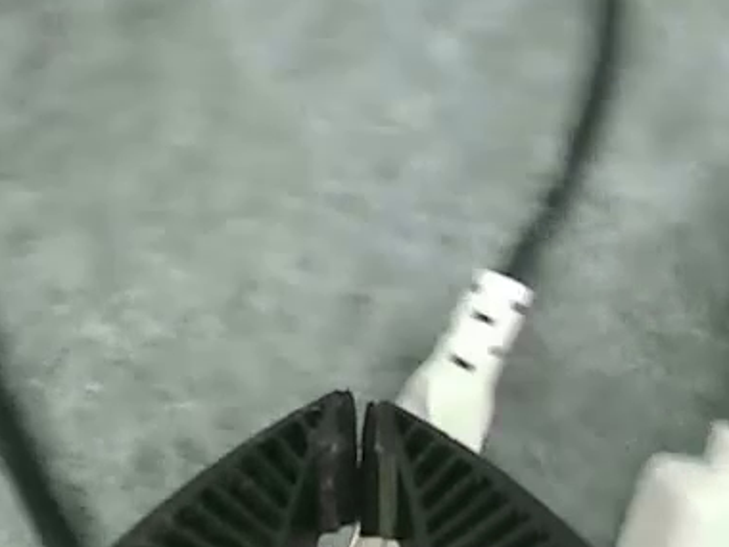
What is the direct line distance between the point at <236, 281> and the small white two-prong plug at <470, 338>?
~39 millimetres
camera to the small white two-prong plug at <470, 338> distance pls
~142 millimetres
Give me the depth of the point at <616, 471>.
~151 millimetres
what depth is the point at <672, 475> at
~141 millimetres
